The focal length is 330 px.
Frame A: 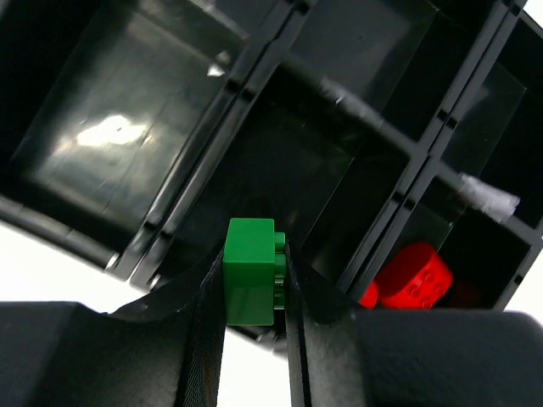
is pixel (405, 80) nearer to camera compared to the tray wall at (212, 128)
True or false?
false
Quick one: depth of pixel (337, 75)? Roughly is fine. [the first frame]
28 cm
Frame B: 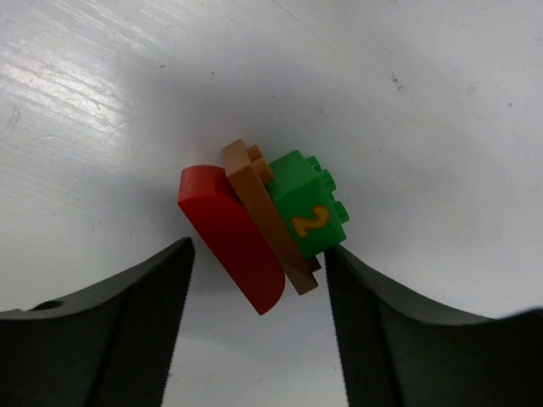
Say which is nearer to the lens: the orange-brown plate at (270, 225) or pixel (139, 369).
pixel (139, 369)
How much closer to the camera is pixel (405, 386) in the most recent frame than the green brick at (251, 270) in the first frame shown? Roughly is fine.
6 cm
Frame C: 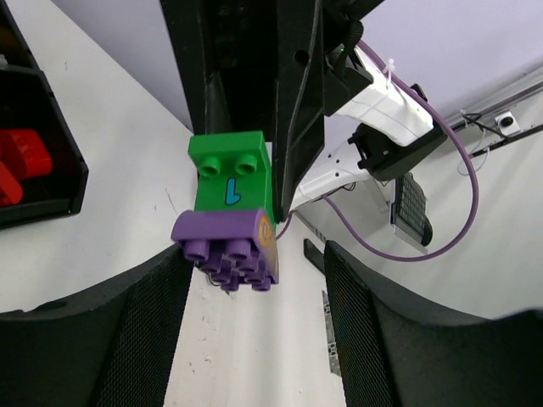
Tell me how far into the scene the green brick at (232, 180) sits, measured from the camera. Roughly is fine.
14 cm
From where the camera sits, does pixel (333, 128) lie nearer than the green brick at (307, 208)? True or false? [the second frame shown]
false
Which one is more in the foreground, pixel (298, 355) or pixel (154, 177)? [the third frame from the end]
pixel (298, 355)
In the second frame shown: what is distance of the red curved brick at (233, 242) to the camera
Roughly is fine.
12 cm
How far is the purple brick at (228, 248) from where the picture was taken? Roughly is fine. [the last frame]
12 cm
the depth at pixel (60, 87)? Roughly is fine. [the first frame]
23 cm
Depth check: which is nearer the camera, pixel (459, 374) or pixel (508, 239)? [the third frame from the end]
pixel (459, 374)
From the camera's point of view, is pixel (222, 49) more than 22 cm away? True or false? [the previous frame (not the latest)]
false
